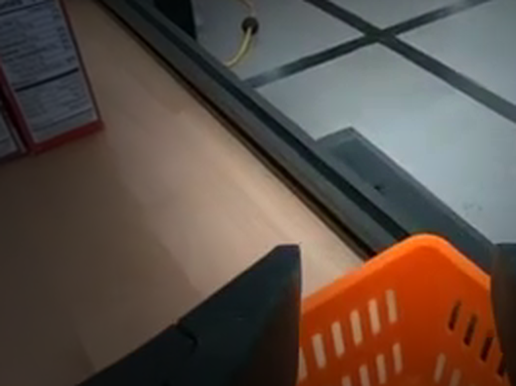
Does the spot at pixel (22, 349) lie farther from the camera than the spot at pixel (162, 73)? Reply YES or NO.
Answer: NO
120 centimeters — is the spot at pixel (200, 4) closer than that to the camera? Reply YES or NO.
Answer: NO
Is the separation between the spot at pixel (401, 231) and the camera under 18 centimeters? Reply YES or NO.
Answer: NO
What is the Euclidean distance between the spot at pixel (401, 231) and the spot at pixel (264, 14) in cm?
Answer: 227
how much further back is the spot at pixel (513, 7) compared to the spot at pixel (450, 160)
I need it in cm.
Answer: 63
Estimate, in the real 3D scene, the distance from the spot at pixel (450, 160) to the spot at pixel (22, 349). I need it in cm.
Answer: 149
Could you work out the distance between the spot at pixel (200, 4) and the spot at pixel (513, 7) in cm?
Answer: 122
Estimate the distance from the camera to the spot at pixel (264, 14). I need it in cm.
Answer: 241
